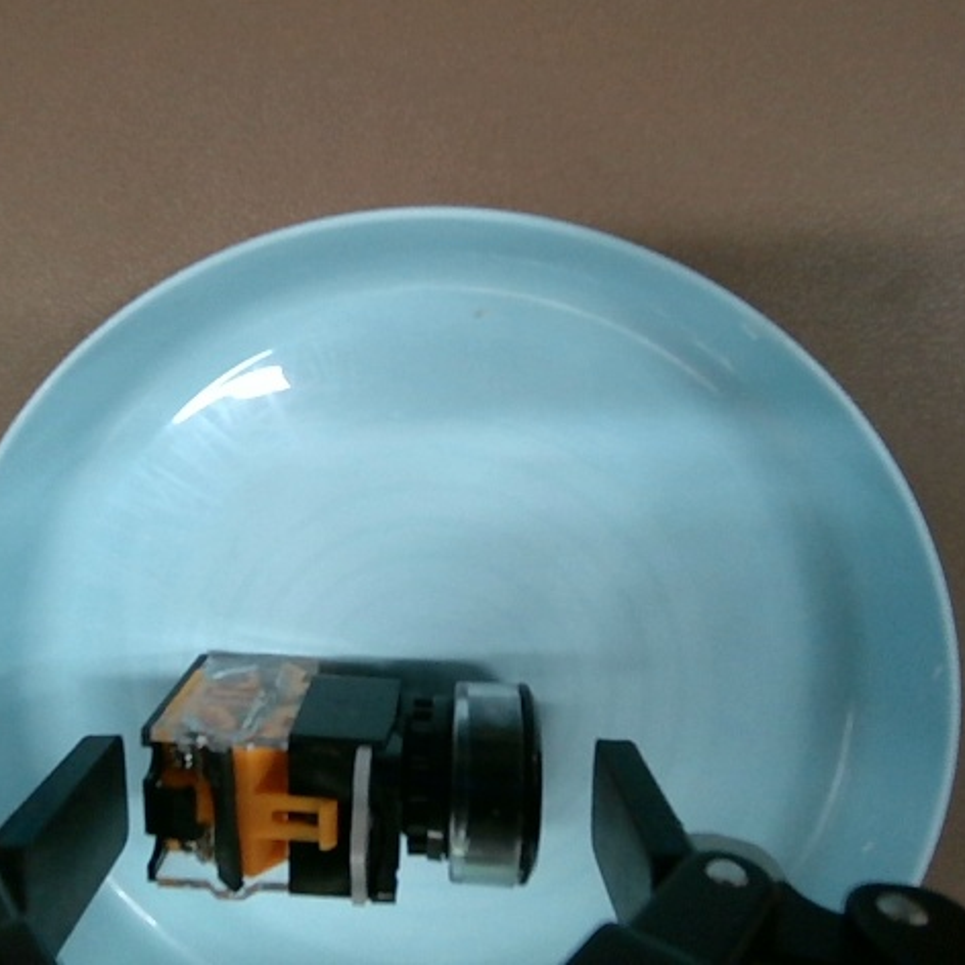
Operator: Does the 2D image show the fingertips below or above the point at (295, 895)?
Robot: Above
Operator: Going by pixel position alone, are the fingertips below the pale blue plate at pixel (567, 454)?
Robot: Yes
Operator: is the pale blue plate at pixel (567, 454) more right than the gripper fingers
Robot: Yes
